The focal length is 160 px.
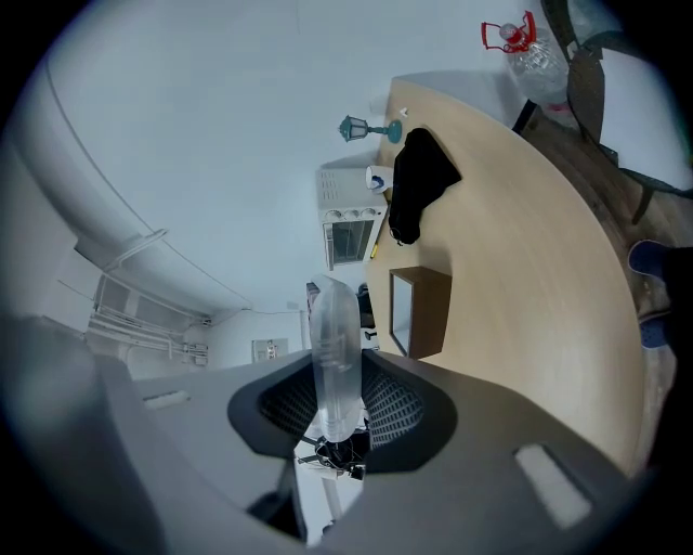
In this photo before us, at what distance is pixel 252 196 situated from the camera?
0.72m

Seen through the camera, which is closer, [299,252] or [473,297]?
[473,297]

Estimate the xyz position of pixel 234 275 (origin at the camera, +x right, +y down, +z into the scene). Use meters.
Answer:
(-1.060, 0.031, 1.382)

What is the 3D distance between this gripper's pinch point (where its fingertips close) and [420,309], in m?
0.28

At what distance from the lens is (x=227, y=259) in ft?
3.75

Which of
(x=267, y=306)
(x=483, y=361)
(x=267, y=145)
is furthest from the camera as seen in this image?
(x=267, y=306)

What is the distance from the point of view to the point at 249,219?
84.8 centimetres

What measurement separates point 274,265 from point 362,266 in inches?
32.08

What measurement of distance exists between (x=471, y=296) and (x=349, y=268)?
1350mm

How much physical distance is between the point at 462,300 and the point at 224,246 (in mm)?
1334

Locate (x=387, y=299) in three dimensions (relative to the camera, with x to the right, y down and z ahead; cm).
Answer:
(19.2, 12.8, 75.8)

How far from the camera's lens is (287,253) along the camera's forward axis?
1211 millimetres

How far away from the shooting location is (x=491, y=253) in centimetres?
22.0

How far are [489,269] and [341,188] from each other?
54.7 centimetres

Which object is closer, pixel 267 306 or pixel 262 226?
pixel 262 226

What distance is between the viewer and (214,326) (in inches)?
85.27

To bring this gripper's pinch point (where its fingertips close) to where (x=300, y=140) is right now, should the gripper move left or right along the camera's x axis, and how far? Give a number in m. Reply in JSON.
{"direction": "left", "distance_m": 0.175}

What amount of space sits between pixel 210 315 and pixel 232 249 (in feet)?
6.65

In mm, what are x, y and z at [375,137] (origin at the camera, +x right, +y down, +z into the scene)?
(117, -554, 556)

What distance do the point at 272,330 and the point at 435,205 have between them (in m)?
2.50

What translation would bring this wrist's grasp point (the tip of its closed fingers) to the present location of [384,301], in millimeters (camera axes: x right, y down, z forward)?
(197, 91, 686)

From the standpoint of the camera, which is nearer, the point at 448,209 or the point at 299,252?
the point at 448,209

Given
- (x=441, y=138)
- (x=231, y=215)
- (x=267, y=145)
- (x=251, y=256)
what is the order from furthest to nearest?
(x=251, y=256) → (x=231, y=215) → (x=267, y=145) → (x=441, y=138)

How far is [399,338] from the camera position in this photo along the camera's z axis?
0.42m

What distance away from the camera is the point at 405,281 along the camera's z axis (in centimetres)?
34.9

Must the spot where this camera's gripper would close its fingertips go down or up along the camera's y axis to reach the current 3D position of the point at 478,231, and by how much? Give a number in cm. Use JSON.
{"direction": "up", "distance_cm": 12.6}

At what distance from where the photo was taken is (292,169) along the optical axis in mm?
644
